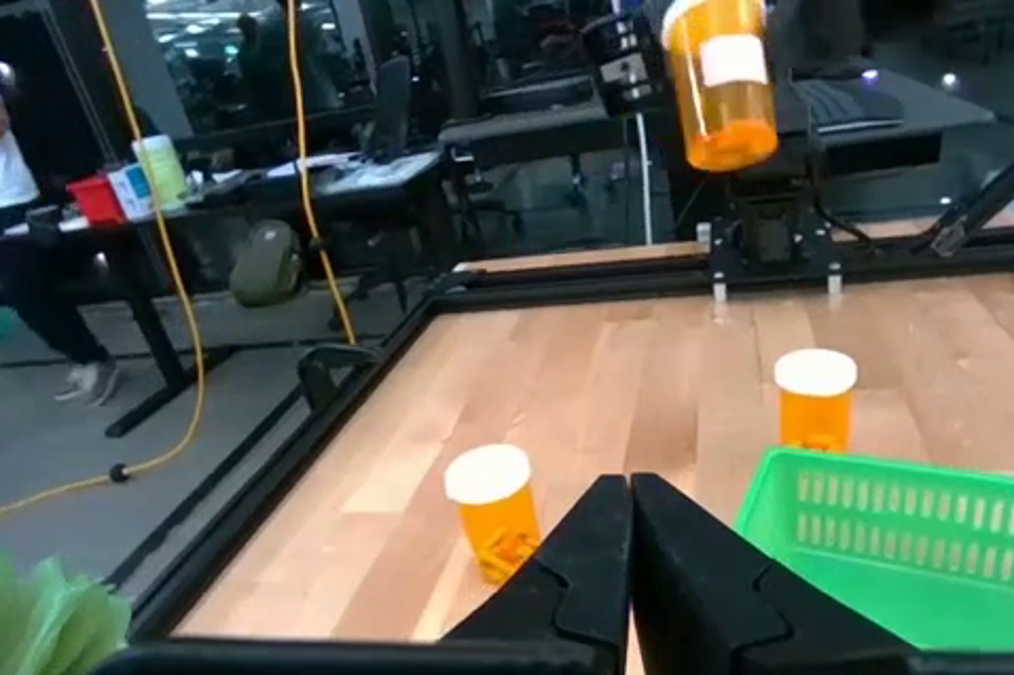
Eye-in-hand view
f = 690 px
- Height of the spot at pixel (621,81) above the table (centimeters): 23
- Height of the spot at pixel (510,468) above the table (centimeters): 7
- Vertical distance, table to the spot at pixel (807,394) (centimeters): 6
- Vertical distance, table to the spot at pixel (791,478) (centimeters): 4
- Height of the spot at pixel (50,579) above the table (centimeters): 15
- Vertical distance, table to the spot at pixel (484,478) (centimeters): 6
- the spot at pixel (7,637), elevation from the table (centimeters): 15
